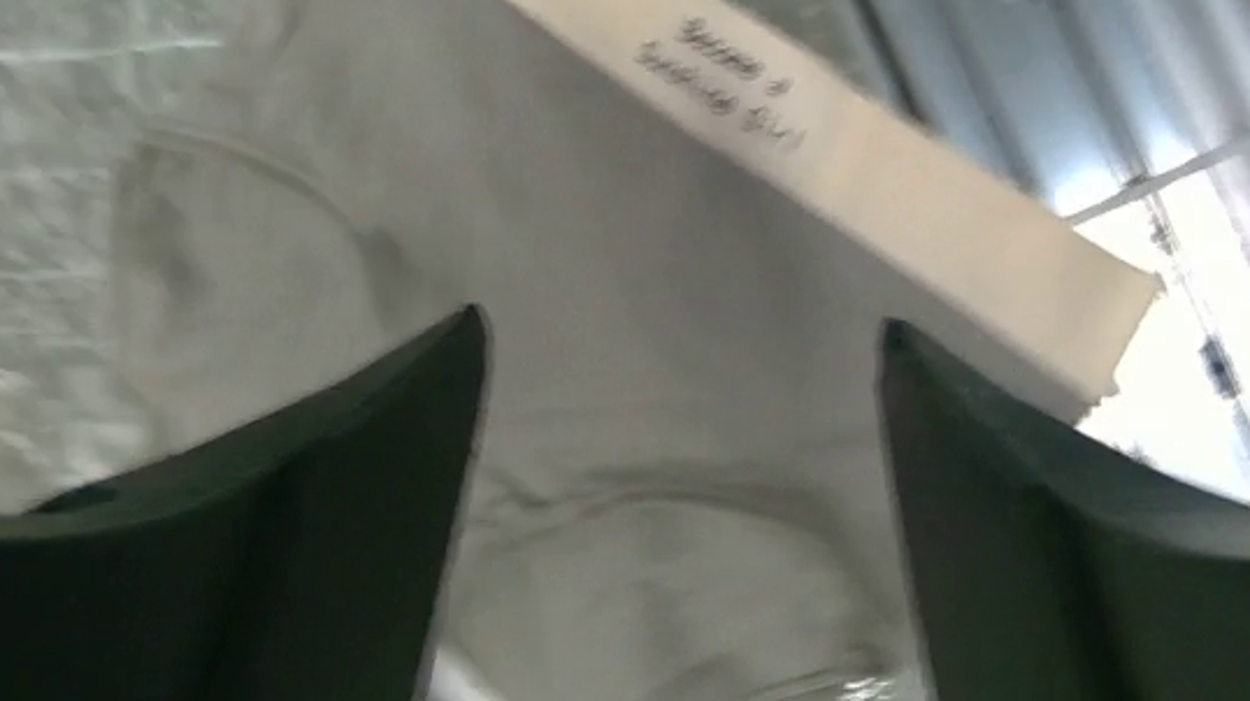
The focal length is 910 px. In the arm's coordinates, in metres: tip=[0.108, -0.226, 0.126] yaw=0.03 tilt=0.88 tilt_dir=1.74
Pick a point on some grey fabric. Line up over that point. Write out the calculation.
Grey fabric: at (398, 154)
Spot straight below the gripper: (768, 286)
Error right in the picture ≈ -0.116 m
Error up in the picture ≈ 0.038 m
Picture right, in the arm's axes = (cos(yaw), sin(yaw)) = (cos(0.03), sin(0.03)) = (1.000, 0.030)
Picture up, in the arm's axes = (-sin(yaw), cos(yaw)) = (-0.030, 1.000)
Move = error right × picture right + error up × picture up = -0.116 × (1.000, 0.030) + 0.038 × (-0.030, 1.000) = (-0.117, 0.035) m
Goal = tip + move = (0.108, -0.226) + (-0.117, 0.035) = (-0.009, -0.191) m
Distance to move = √((-0.117)² + 0.035²) = 0.122 m
Lined up before the move (within 0.02 m)? 0.122 ≥ 0.02, so no
